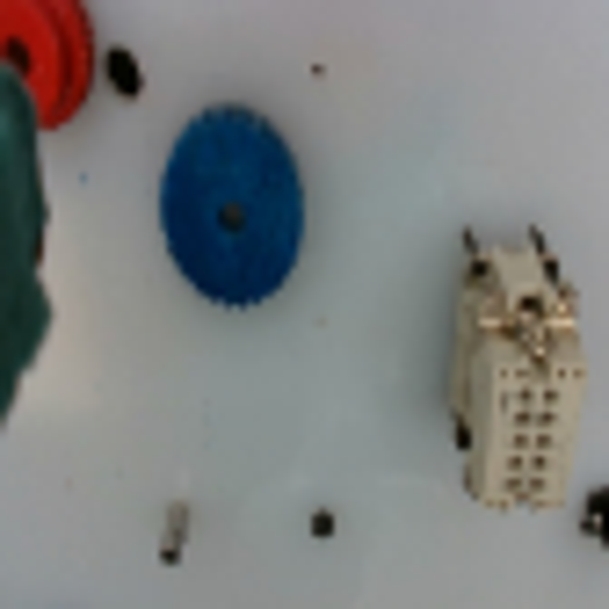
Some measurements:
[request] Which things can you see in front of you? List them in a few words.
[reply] blue gear, red round part, beige block with holes, green object, small dark pieces
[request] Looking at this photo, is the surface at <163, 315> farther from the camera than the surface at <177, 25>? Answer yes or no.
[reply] Yes.
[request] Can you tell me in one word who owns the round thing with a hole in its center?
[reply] Unknown
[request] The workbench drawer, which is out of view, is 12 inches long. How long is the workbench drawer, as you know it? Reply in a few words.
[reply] 12 inches
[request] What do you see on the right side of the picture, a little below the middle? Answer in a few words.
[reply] a beige block with rows of holes
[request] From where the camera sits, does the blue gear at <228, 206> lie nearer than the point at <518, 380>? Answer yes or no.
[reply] No.
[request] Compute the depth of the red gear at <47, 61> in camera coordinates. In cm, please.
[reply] Approx. 26 centimetres.
